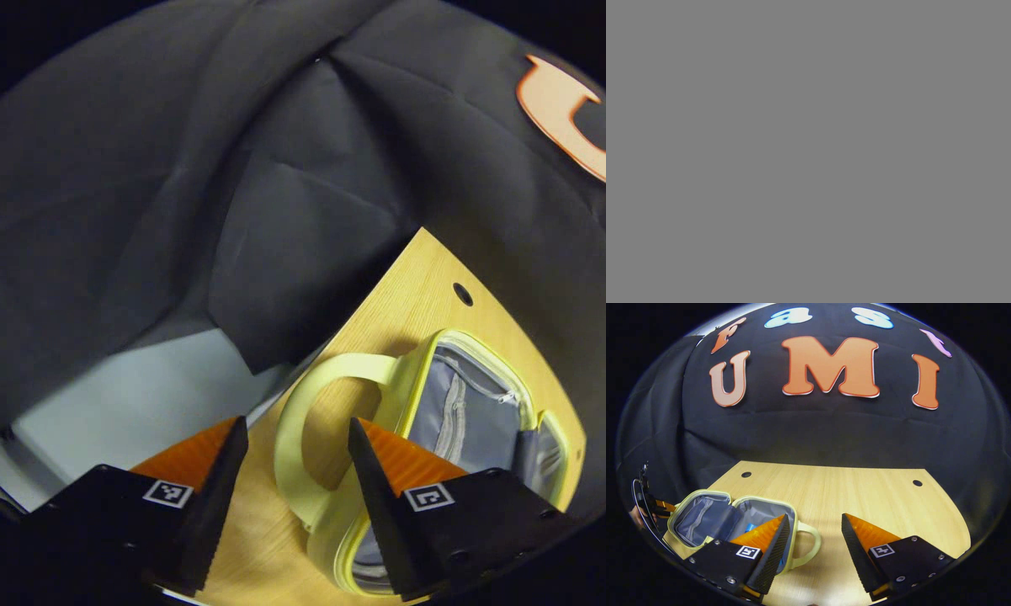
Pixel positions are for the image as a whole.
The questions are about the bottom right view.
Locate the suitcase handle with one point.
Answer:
[813,543]

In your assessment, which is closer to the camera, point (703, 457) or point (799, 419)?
point (799, 419)

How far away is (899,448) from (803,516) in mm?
515

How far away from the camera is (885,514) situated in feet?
1.186

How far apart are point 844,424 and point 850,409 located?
0.234 feet

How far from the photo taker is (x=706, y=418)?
0.589m

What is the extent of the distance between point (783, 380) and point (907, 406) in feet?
1.618

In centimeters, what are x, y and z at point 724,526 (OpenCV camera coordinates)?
(-23.5, 22.5, 27.0)

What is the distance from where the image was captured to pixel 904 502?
0.389 meters

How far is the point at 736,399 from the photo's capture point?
0.508 m

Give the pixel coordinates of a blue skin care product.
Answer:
[749, 527]

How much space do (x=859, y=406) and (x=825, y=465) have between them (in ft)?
1.147

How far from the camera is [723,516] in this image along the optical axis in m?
0.290

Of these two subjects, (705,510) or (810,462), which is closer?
(705,510)

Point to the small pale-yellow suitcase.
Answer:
(703,515)

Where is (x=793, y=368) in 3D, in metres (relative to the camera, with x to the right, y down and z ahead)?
(-0.058, -0.369, 0.408)

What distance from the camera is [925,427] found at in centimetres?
41.4

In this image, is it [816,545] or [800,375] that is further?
[800,375]

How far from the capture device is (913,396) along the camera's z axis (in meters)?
0.362

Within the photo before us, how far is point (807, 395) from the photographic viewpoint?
465mm

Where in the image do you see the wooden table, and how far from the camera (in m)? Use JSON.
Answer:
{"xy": [862, 496], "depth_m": 0.458}
